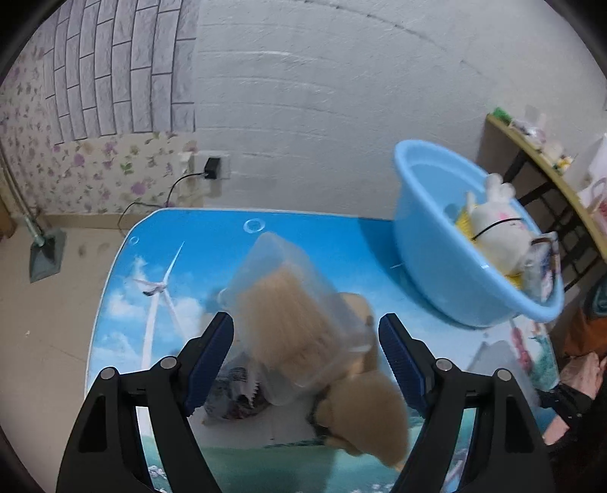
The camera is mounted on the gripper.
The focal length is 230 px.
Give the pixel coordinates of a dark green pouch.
I don't see any dark green pouch in this image.

